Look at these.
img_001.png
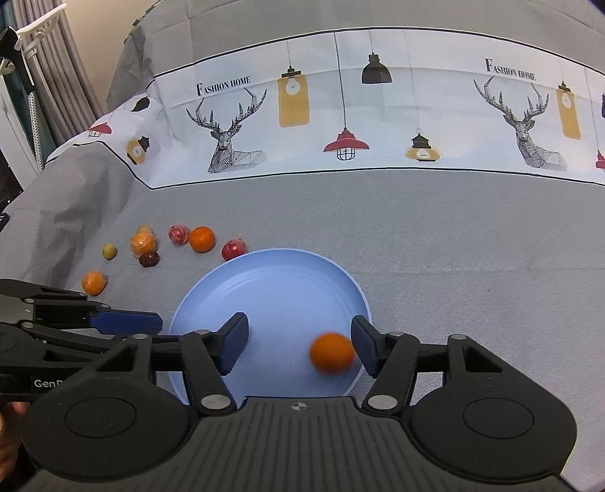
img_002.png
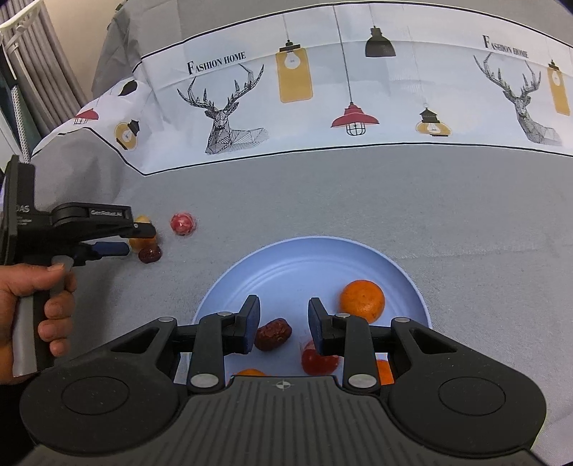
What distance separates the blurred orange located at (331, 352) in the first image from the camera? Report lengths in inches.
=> Close to 8.8 inches.
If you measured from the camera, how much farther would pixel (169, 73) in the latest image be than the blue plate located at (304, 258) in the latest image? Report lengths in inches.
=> Roughly 8.1 inches.
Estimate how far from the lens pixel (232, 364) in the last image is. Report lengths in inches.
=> Maybe 8.4 inches.
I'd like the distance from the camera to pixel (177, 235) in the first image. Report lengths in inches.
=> The camera is 15.3 inches from pixel (177, 235) in the first image.
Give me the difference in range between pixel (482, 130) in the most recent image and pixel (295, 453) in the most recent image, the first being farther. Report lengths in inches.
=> by 12.3 inches
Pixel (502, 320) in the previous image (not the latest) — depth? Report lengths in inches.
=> The depth is 8.9 inches.
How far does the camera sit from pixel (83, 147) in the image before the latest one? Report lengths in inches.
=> 16.7 inches.
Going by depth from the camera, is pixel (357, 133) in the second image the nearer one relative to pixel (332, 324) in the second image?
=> No.
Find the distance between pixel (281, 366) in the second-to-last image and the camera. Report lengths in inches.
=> The depth is 9.6 inches.
